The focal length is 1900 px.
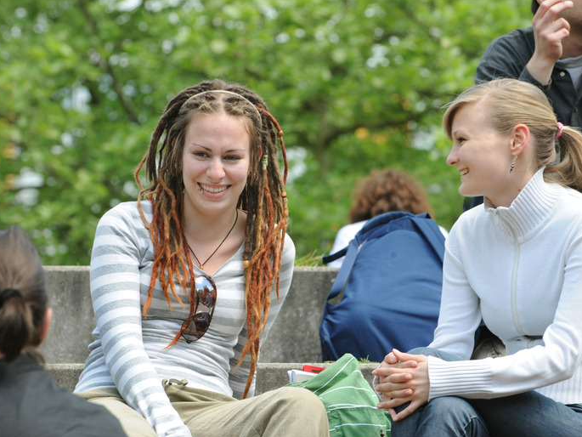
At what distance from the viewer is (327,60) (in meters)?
21.5

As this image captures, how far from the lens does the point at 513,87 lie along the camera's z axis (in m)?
6.14

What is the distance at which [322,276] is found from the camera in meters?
9.62

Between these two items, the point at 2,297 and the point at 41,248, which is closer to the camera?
the point at 2,297

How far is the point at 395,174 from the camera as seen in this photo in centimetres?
1115

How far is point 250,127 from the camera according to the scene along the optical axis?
6.45 m

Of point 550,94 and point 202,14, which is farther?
point 202,14

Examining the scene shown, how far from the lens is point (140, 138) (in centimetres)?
2029

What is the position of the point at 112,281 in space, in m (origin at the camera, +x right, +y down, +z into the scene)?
(-0.56, 0.20, 5.92)

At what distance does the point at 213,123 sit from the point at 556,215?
4.03ft

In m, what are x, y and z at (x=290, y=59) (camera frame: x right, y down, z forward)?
(-0.01, -1.73, 20.72)

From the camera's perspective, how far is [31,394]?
3860 mm

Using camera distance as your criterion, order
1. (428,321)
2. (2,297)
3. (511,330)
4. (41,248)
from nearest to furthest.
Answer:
1. (2,297)
2. (511,330)
3. (428,321)
4. (41,248)

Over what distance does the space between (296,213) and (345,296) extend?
11526 millimetres

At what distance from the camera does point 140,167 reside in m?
6.62

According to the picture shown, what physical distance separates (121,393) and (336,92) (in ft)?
52.5

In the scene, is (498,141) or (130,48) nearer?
(498,141)

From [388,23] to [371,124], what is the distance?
1486mm

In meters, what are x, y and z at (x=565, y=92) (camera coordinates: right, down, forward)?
(1.23, -0.56, 8.47)

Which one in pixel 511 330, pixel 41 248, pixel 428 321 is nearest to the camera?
pixel 511 330

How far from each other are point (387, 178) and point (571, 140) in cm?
493

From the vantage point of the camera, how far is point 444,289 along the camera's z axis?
6.38 m

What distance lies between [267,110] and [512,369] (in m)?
1.75
